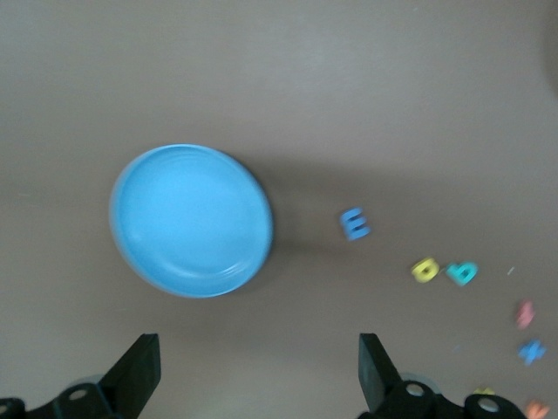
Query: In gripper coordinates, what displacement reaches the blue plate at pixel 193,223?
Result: left: 0.103 meters, up: 0.026 meters, forward: 0.271 meters
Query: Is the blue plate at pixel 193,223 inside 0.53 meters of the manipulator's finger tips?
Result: yes
